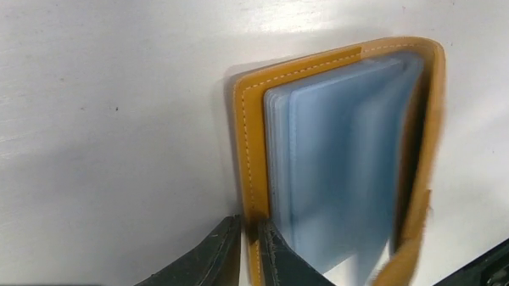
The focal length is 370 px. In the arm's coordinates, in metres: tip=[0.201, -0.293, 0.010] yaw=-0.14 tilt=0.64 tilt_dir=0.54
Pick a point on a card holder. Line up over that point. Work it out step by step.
Card holder: pixel (334, 177)
Where the gripper would land: (245, 218)
Error right in the image: about 0.038 m
Error up in the image: about 0.014 m
Image right, in the arm's axes = (cos(yaw), sin(yaw)) = (cos(-0.14), sin(-0.14)) = (0.990, -0.140)
Image up, in the arm's axes = (-sin(yaw), cos(yaw)) = (0.140, 0.990)
Move = error right * image right + error up * image up = 0.038 * (0.990, -0.140) + 0.014 * (0.140, 0.990) = (0.040, 0.009) m
Target = tip + move = (0.201, -0.293) + (0.040, 0.009) = (0.241, -0.284) m
Distance to move = sqrt(0.040^2 + 0.009^2) = 0.041 m
Lined up before moving (within 0.02 m)? 0.041 >= 0.02, so no
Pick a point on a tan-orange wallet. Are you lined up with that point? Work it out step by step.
Tan-orange wallet: pixel (424, 114)
Where the gripper would land: (245, 218)
Error right in the image: about 0.095 m
Error up in the image: about 0.031 m
Image right, in the arm's axes = (cos(yaw), sin(yaw)) = (cos(-0.14), sin(-0.14)) = (0.990, -0.140)
Image up, in the arm's axes = (-sin(yaw), cos(yaw)) = (0.140, 0.990)
Move = error right * image right + error up * image up = 0.095 * (0.990, -0.140) + 0.031 * (0.140, 0.990) = (0.098, 0.017) m
Target = tip + move = (0.201, -0.293) + (0.098, 0.017) = (0.299, -0.276) m
Distance to move = sqrt(0.098^2 + 0.017^2) = 0.099 m
Lined up (within 0.02 m)? 0.099 >= 0.02, so no
